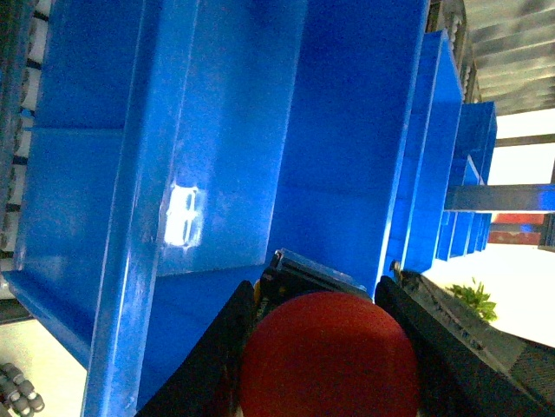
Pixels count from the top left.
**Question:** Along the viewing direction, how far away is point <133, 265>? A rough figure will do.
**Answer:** Depth: 5in.

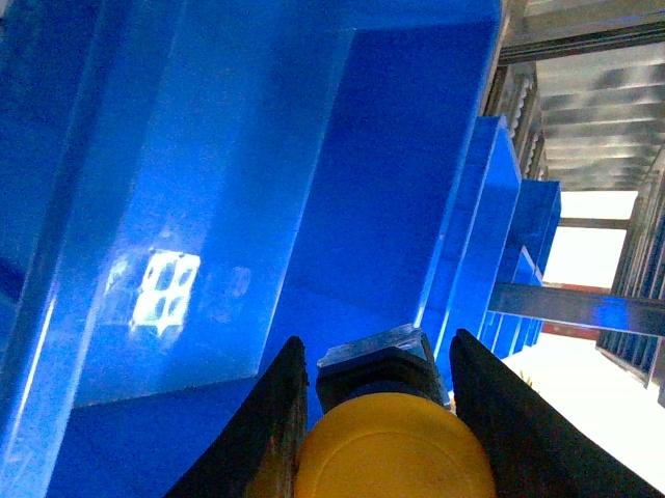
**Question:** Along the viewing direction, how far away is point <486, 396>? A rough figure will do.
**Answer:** Depth: 3in.

